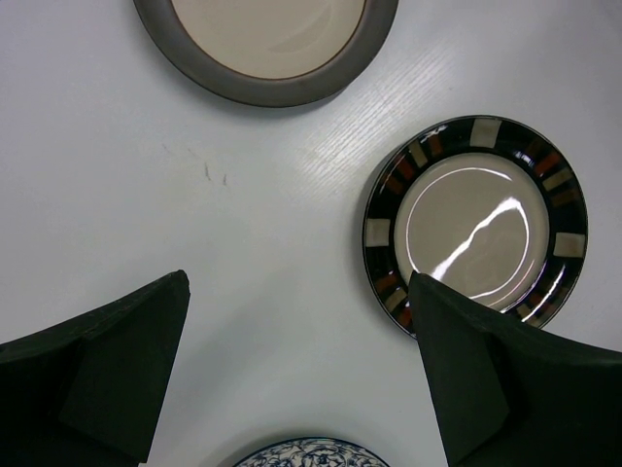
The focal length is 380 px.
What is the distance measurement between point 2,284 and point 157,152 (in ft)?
0.585

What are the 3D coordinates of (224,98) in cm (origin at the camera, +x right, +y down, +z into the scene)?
(-8.0, -12.1, 34.0)

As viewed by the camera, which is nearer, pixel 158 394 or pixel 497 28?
pixel 158 394

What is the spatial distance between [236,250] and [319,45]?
19.8 centimetres

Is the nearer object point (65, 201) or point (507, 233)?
point (65, 201)

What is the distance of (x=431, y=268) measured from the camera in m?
0.365

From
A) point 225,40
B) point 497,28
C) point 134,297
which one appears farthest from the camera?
point 497,28

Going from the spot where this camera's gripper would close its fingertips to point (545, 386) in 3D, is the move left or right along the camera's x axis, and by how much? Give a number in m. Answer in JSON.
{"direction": "right", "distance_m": 0.045}

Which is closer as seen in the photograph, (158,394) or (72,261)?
(158,394)

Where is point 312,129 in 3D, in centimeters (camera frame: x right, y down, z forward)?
(-0.2, -9.6, 35.1)

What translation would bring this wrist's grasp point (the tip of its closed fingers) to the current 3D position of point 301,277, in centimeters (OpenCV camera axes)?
(-0.5, 2.3, 21.0)

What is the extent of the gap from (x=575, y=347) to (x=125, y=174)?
0.349 metres

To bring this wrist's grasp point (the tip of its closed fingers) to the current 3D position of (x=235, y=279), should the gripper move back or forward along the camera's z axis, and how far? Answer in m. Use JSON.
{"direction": "forward", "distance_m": 0.204}

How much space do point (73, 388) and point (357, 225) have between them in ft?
0.985

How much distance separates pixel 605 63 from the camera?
0.378 metres

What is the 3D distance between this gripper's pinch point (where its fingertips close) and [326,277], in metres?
0.215

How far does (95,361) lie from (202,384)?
29.8 cm

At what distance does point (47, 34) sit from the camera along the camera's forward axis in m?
0.320

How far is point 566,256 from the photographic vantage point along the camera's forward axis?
1.209 ft

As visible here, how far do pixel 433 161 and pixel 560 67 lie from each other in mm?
166

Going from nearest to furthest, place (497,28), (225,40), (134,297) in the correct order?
(134,297)
(225,40)
(497,28)

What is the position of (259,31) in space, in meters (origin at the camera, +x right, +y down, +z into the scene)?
(-0.049, -0.177, 0.332)

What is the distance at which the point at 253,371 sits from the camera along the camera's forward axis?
36.1 centimetres

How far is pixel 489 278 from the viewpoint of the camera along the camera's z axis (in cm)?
37.2

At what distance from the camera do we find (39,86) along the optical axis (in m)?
0.322

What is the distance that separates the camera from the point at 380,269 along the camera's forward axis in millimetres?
348

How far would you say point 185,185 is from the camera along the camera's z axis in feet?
1.122
